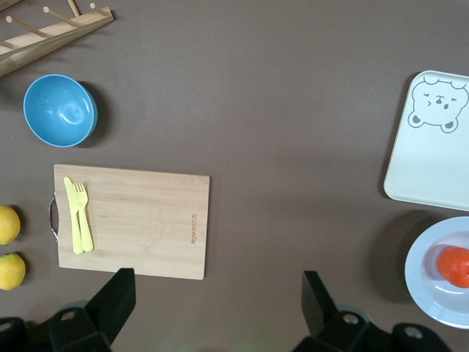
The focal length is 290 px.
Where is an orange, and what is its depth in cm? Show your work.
Location: (453, 259)
Edge pixels: (452, 246), (452, 284)
Apparent size = 284 - 246 = 38 px
Real size ~ 7.9 cm
Distance = focal length * real size / apparent size = 290 * 7.9 / 38 = 60.3 cm
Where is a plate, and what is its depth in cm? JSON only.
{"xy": [443, 301], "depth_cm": 65.0}
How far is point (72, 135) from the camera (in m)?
0.573
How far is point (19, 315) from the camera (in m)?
0.678
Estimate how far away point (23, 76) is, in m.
0.574
